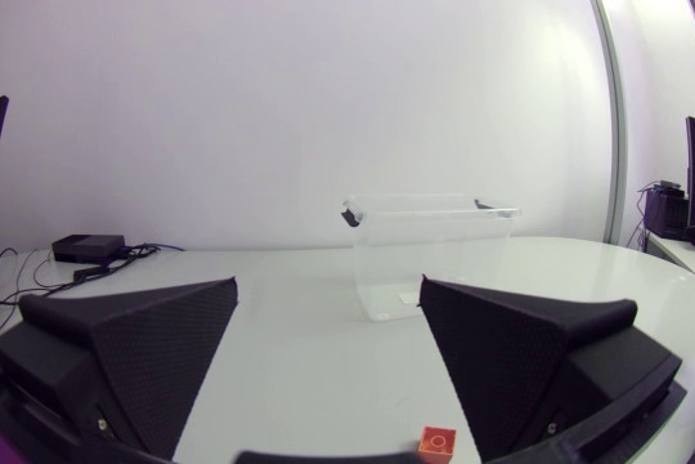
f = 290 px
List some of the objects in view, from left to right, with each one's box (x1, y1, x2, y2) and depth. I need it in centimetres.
black cable: [42, 244, 160, 296]; 67.1 cm
clear plastic container: [342, 195, 520, 321]; 39.2 cm
orange cube: [417, 427, 456, 464]; 17.7 cm

